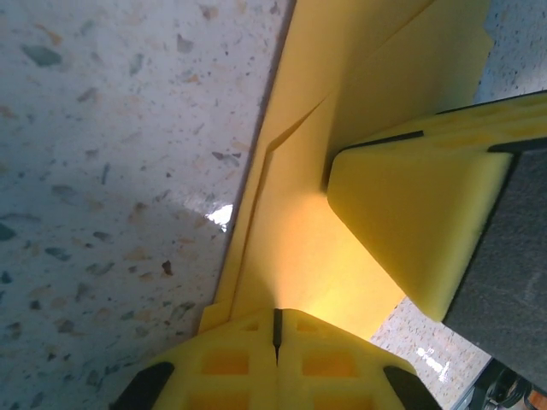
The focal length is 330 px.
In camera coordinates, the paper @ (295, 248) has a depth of 3.6 in.
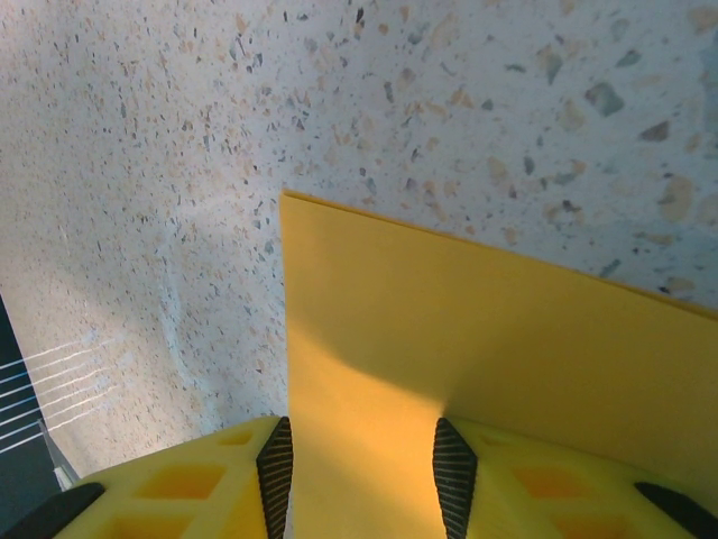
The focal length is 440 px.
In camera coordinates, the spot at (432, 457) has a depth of 3.8 in.
